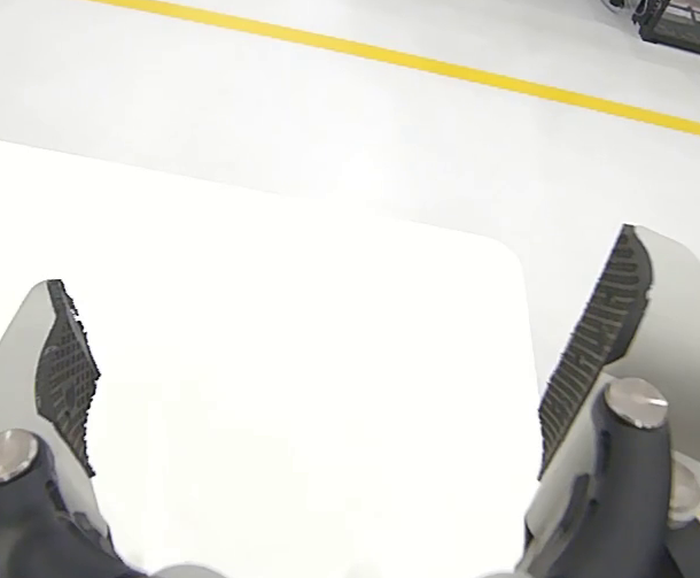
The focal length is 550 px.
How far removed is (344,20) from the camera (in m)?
2.013

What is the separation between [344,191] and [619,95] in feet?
4.032

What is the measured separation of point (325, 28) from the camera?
195.1cm

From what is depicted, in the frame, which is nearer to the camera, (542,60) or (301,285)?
(301,285)

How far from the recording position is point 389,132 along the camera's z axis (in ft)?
5.322

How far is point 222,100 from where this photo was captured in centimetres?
161.3

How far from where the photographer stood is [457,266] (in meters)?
0.423

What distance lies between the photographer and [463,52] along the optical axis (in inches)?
78.25

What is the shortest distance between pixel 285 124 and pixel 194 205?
122.8 centimetres

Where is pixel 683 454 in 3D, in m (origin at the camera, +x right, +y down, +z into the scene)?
(0.052, 0.026, 0.086)

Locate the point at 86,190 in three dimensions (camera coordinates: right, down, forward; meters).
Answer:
(-0.203, -0.073, 0.416)

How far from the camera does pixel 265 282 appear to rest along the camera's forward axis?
387 millimetres

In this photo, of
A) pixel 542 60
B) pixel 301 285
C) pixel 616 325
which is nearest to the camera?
pixel 616 325

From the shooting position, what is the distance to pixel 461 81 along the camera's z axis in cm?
186.6

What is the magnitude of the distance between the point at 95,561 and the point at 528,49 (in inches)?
92.33

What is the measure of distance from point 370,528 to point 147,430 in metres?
0.133

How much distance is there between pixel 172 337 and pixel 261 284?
0.068 metres

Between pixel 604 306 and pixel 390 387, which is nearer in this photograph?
pixel 604 306

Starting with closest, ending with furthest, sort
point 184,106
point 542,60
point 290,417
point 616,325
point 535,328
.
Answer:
point 616,325, point 290,417, point 535,328, point 184,106, point 542,60

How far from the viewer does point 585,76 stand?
6.661ft

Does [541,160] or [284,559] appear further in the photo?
[541,160]

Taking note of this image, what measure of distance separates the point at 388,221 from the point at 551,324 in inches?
37.27

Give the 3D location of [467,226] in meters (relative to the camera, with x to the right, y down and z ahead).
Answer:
(0.290, -0.153, 1.427)
